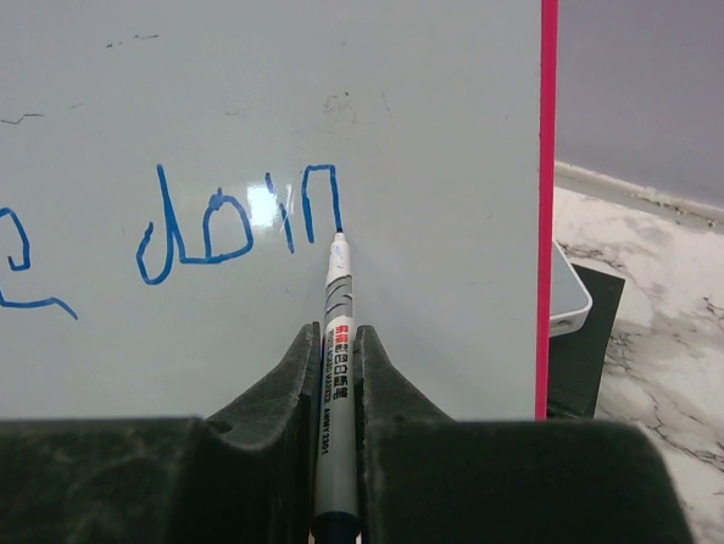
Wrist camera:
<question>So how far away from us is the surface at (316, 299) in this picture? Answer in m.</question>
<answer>0.211 m.</answer>
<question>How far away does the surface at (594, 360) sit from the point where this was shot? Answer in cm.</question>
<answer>It's about 29.7 cm away.</answer>
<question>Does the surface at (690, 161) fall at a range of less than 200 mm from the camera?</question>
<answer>nope</answer>
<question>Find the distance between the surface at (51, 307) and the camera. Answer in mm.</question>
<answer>It's roughly 214 mm from the lens.</answer>
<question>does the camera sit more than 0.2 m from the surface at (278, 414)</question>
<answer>nope</answer>
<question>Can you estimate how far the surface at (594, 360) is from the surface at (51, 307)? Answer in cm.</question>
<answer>The distance is about 30.0 cm.</answer>
